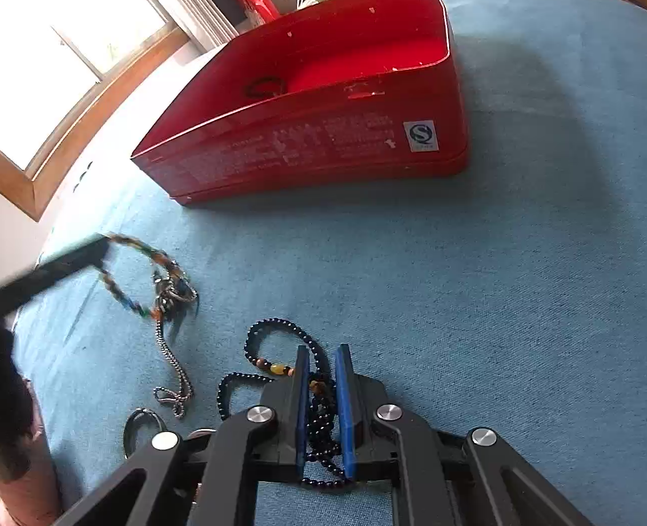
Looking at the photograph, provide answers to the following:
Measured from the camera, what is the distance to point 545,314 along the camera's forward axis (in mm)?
105

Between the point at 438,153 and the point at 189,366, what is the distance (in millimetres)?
186

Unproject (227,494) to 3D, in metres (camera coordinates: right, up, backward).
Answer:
(-0.019, -0.047, -0.047)

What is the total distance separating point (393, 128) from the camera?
139 mm

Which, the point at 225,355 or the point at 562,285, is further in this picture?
the point at 225,355

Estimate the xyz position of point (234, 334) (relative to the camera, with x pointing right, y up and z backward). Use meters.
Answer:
(-0.050, -0.040, -0.165)

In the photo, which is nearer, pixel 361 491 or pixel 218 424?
pixel 361 491

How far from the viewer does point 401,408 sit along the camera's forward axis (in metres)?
0.078

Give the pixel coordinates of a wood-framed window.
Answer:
(34, 48)

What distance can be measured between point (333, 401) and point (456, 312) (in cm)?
6.5

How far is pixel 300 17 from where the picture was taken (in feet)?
0.874

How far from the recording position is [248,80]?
0.334 metres

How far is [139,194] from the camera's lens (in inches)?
12.68

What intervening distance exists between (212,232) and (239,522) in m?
0.201

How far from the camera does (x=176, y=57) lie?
1459 mm

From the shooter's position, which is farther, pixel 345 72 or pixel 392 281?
pixel 345 72

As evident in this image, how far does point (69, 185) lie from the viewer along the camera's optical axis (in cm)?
105.8

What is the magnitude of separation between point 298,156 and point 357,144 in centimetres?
3.7
